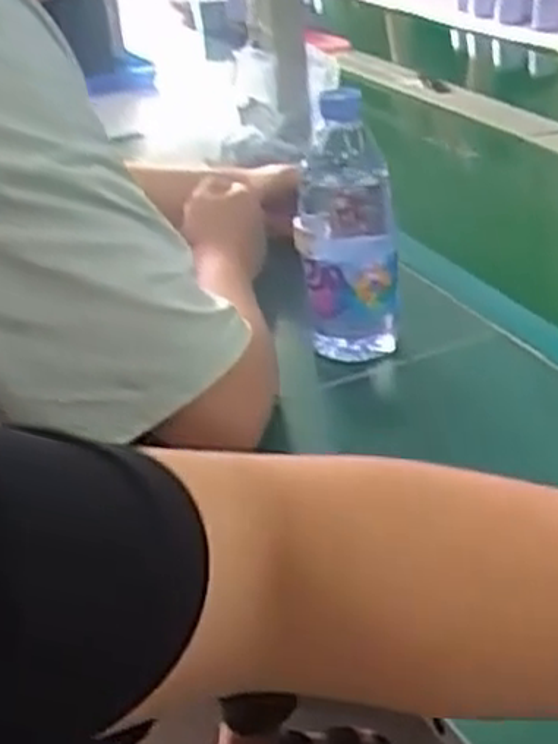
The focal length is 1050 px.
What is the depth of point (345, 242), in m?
0.729
